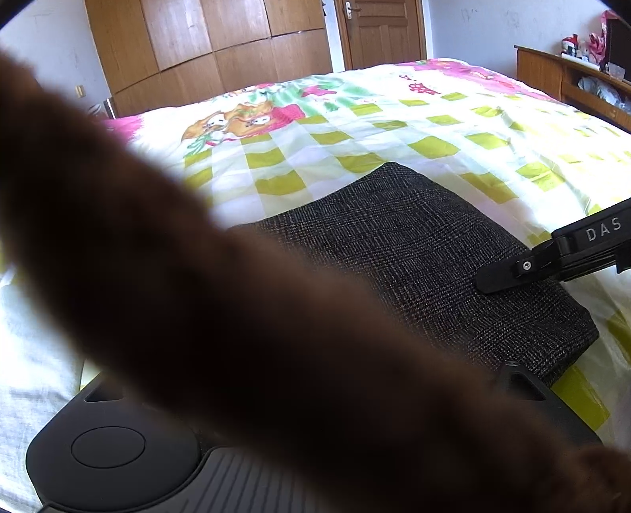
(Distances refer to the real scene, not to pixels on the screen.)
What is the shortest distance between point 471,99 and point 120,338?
0.698m

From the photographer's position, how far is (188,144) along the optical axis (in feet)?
1.880

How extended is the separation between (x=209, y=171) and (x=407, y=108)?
1.267ft

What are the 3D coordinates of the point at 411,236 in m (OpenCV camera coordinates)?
(0.060, -0.013, 0.179)

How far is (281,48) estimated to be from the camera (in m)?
1.754

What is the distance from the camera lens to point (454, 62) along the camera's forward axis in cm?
102.7

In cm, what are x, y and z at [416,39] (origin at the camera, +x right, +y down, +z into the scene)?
(99.8, -219.2, 226.9)

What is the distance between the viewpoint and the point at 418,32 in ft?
7.284

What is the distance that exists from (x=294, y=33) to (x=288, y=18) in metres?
0.133

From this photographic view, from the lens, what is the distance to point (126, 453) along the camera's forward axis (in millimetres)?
42

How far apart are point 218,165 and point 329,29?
2558mm

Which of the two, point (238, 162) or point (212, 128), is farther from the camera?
point (212, 128)

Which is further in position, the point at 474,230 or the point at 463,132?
the point at 463,132

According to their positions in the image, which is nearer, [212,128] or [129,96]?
[212,128]

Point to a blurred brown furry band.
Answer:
[197,297]

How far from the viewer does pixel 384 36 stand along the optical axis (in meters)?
2.220

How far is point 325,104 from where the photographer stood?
58.3cm

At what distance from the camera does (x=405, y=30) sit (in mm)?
2197
